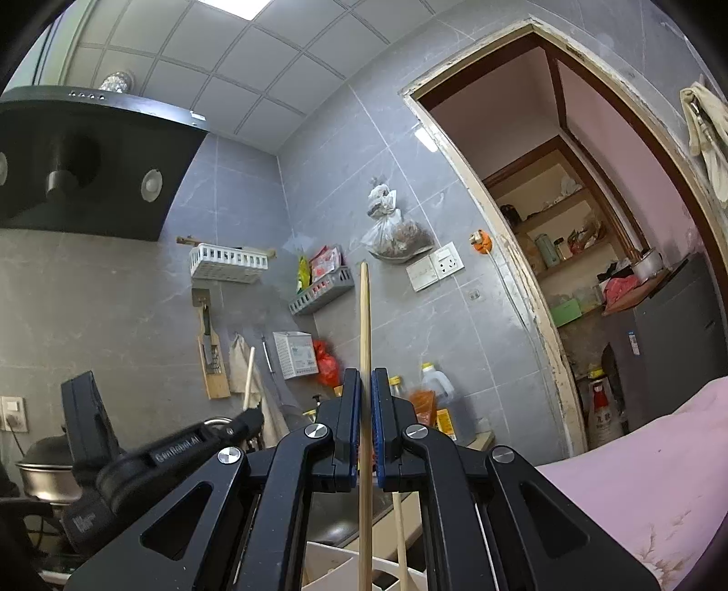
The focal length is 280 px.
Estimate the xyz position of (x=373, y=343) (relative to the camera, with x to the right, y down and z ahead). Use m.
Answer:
(0.042, 0.134, 0.927)

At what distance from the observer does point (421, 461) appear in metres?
0.069

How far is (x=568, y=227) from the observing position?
1548 millimetres

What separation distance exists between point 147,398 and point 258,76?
133.5 cm

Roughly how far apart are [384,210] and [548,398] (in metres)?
0.717

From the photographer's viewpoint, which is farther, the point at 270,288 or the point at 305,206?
the point at 305,206

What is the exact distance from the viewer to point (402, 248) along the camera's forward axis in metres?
0.789

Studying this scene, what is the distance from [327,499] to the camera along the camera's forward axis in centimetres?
62.7

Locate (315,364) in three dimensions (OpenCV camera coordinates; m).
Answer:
(-0.154, 0.209, 0.933)

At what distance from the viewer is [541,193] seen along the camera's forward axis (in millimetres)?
1665

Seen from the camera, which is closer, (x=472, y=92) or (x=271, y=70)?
(x=271, y=70)

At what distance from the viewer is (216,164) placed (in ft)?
3.432

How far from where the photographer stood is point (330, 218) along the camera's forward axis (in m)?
1.091

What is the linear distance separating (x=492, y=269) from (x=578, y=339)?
1419 millimetres

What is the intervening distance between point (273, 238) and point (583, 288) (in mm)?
1931

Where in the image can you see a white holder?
(337, 568)

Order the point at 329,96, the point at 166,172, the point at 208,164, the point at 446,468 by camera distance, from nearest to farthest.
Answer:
the point at 446,468
the point at 166,172
the point at 208,164
the point at 329,96

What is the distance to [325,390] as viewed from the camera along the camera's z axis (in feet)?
3.182
